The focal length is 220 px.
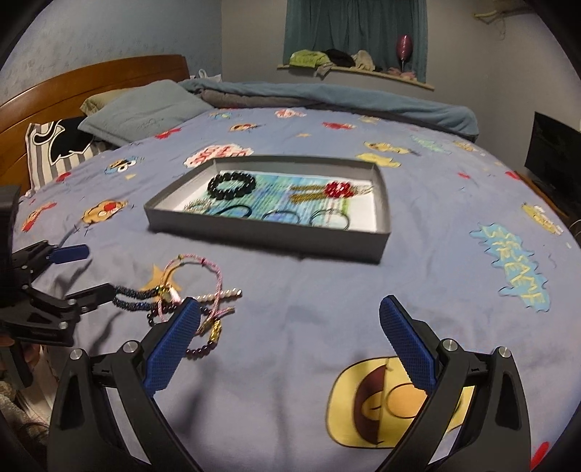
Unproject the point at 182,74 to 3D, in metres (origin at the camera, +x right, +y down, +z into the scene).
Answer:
(-0.865, -1.338, 1.315)

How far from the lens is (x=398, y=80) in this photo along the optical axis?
1.60 m

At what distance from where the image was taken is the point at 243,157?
0.38 meters

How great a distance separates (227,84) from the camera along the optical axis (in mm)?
1110

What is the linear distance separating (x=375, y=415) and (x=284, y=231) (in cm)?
16.9

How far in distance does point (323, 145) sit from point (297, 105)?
0.73 metres

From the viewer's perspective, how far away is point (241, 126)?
0.73 metres

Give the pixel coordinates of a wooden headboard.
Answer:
[90, 83]

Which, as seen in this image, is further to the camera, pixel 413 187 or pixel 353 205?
pixel 413 187

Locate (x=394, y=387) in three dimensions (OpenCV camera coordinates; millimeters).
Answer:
(71, 100, 112)

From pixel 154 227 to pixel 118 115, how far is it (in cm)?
84.7

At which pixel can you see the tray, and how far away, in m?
(269,233), 0.210 m

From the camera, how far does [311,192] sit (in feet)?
1.04

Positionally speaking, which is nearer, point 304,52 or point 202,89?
point 202,89

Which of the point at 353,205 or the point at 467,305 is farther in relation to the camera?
the point at 353,205

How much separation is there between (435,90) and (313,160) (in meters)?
2.31

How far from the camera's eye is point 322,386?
12.0 cm

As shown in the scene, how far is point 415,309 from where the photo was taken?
5.94 inches

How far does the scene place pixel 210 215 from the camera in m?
0.22
